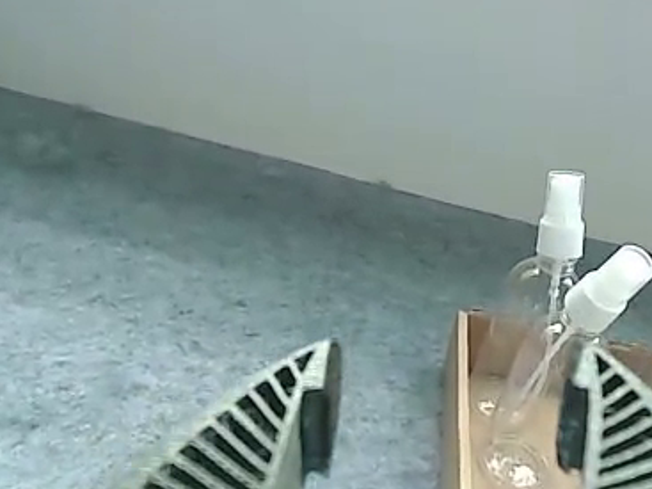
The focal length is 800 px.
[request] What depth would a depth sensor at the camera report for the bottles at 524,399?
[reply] 420 mm
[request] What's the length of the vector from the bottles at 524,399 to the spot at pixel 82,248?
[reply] 281 mm
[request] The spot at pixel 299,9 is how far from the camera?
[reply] 582 mm
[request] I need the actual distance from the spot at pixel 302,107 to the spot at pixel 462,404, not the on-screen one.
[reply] 309 mm
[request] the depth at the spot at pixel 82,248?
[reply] 510 mm
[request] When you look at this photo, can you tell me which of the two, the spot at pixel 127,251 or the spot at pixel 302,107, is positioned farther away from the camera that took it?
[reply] the spot at pixel 302,107
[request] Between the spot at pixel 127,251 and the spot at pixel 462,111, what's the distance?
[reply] 263 mm
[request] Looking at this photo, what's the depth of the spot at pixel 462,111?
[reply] 597 mm
